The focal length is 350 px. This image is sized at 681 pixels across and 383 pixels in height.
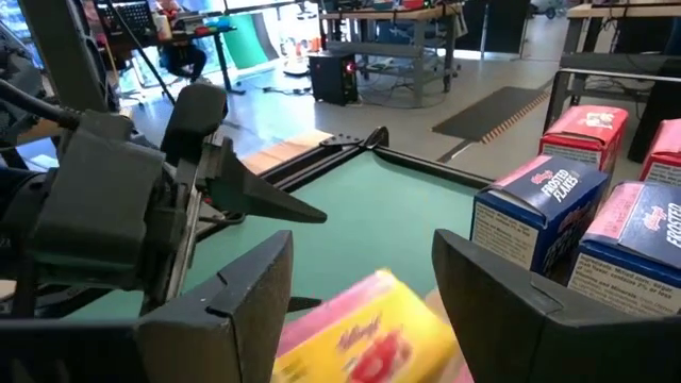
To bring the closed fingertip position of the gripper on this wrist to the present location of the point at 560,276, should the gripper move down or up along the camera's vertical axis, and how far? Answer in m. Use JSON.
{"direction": "down", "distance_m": 0.030}

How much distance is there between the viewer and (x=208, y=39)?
12.751 feet

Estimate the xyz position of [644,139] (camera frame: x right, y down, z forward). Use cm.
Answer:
(185.4, -29.5, 206.7)

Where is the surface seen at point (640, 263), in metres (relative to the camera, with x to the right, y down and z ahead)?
(0.124, 0.031, 0.140)

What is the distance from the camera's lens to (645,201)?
0.167m

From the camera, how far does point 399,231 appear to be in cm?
42.5

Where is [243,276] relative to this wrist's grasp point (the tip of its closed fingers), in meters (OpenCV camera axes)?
(-0.031, 0.000, -0.035)

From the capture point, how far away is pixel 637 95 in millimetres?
2621

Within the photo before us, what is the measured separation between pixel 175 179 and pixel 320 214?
8.9 centimetres

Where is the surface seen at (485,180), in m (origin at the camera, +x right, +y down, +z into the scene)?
(0.213, -0.012, 0.495)

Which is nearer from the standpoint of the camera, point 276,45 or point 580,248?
point 580,248

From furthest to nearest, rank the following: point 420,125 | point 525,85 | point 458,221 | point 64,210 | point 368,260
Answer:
point 525,85 > point 420,125 > point 458,221 > point 368,260 > point 64,210

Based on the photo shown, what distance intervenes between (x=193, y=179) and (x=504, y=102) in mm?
3332

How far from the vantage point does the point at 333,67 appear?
10.606 ft

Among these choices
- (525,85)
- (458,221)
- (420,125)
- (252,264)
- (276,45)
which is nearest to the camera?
(252,264)

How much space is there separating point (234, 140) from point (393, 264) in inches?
102.43

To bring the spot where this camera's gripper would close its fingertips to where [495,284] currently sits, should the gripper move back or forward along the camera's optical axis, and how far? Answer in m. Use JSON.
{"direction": "back", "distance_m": 0.037}

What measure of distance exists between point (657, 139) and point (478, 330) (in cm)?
24.5

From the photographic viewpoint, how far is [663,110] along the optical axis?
6.442 feet

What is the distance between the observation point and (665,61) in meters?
2.004

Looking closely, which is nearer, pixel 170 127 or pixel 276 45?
pixel 170 127

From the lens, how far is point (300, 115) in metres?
3.187

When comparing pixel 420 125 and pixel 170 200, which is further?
pixel 420 125

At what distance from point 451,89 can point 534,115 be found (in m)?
0.936

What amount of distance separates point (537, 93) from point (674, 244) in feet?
11.862

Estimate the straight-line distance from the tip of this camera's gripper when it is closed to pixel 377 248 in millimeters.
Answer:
298

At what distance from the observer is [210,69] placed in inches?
156.89
